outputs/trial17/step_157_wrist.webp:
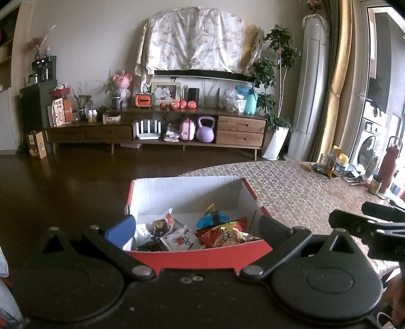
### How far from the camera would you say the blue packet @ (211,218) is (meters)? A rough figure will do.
0.4

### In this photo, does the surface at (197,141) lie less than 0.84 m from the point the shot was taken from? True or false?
False.

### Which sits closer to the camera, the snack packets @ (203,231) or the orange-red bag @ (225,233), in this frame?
orange-red bag

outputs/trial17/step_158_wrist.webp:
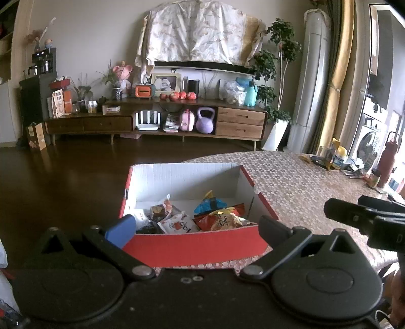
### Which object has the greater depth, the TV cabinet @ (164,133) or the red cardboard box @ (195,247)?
TV cabinet

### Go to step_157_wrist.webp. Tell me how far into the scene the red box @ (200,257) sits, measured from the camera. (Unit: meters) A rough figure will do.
0.3

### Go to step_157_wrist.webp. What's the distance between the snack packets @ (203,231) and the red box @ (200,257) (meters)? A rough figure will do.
0.1

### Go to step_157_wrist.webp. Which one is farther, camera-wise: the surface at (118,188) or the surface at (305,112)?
surface at (305,112)

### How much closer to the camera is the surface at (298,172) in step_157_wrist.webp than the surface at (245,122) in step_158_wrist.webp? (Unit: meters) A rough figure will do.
1.1

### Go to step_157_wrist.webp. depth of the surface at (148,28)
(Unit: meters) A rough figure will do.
1.5

